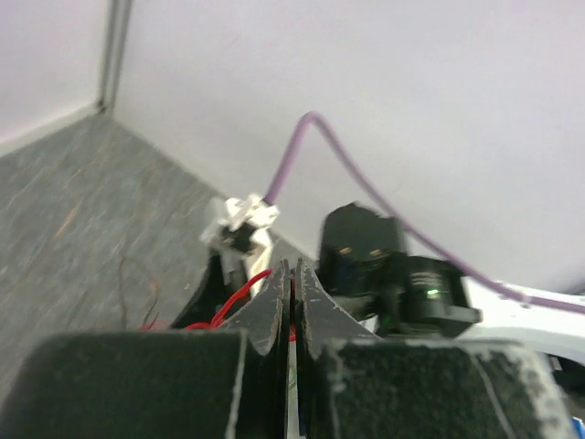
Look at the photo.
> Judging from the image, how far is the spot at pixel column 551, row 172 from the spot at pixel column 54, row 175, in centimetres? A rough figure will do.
84 cm
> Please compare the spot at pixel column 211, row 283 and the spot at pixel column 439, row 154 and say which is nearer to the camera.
The spot at pixel column 211, row 283
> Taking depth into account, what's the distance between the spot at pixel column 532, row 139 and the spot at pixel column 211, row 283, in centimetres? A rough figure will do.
54 cm
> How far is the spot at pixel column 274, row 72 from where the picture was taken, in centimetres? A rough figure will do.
64 cm
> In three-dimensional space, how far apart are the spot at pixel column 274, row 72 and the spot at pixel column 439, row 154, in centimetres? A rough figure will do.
32 cm
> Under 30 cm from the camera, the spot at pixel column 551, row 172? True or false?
False
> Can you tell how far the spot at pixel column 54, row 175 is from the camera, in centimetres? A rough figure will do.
62 cm
